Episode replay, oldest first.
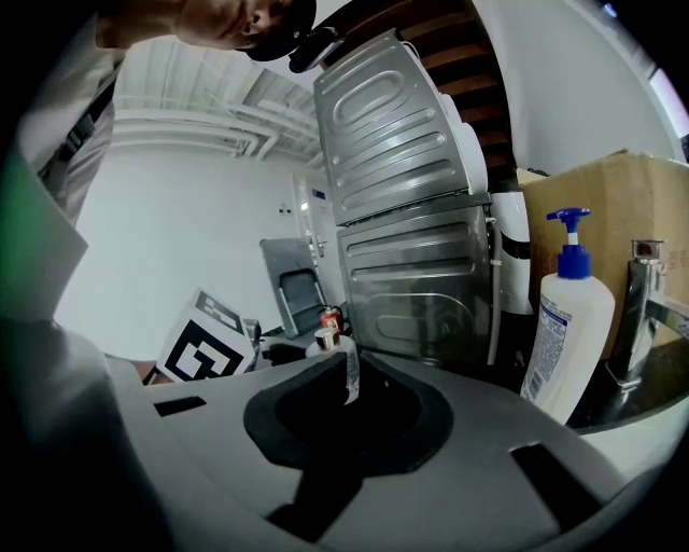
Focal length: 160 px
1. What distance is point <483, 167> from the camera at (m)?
0.3 m.
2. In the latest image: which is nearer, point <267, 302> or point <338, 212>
Point <338, 212>.
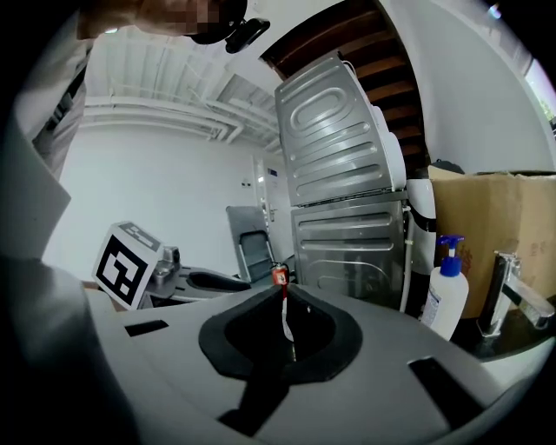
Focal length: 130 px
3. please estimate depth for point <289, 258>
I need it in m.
2.5 m.
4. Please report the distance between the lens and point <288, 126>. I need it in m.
0.6 m.
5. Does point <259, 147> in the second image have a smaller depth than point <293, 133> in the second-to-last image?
No.
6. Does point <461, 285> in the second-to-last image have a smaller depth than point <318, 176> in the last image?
Yes.
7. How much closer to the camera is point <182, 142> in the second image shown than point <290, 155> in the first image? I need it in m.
0.6 m.
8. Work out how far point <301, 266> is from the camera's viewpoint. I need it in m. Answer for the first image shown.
1.9 m.
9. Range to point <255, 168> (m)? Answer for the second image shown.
2.3 m.
